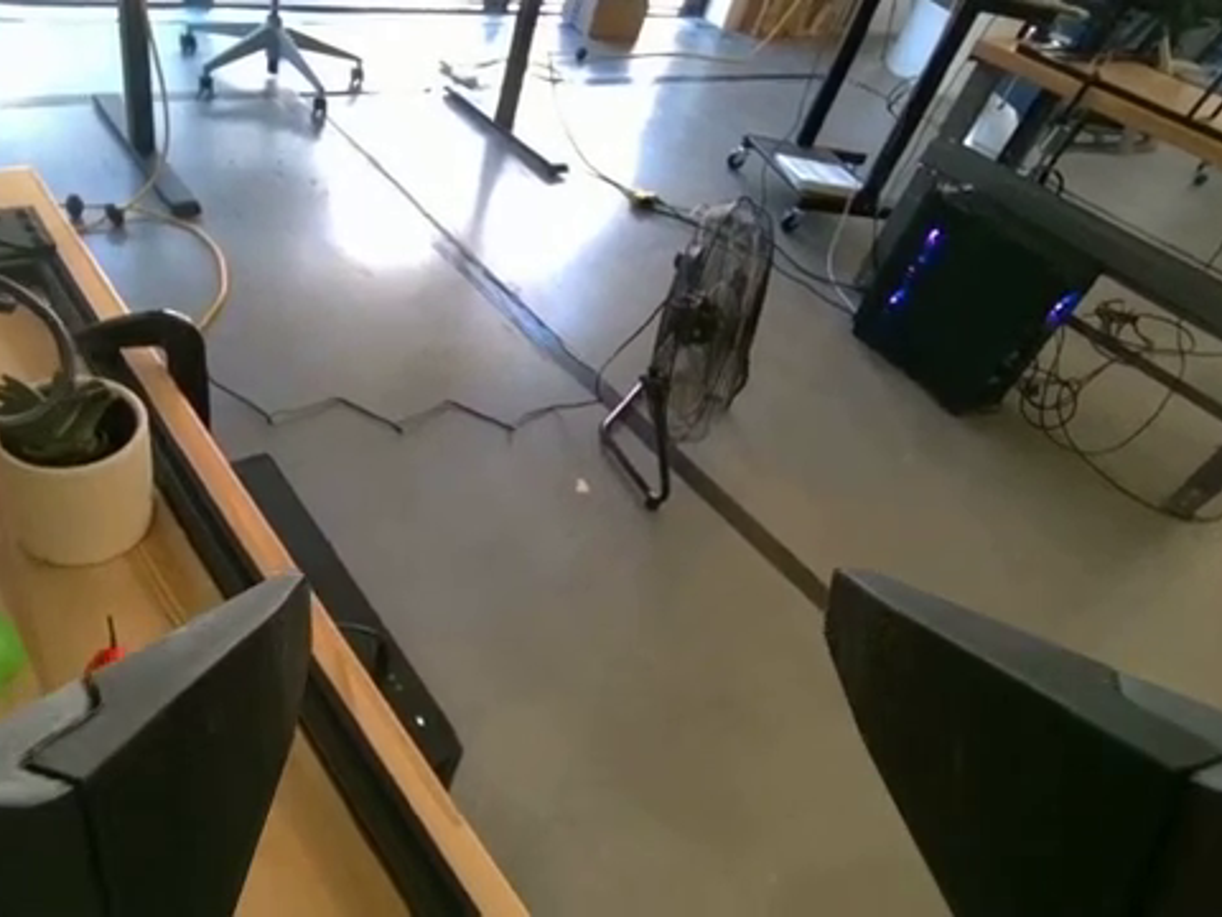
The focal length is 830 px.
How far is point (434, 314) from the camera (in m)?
2.247
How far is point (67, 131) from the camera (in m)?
2.516
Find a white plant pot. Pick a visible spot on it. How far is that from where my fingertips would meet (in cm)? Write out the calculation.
Where the fingertips would meet: pixel (587, 599), depth ~ 10.9 cm
White plant pot: pixel (75, 508), depth ~ 42.2 cm
Forward = object depth - fingertip depth = 42.2 - 10.9 = 31.3 cm
Right of the fingertips ~ -23.2 cm
Down from the fingertips ~ 0.7 cm
Distance = sqrt(forward**2 + right**2 + down**2) = sqrt(31.3**2 + (-23.2)**2 + 0.7**2) = 39.0 cm
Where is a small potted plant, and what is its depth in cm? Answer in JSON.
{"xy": [75, 457], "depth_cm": 42.2}
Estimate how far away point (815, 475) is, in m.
2.108
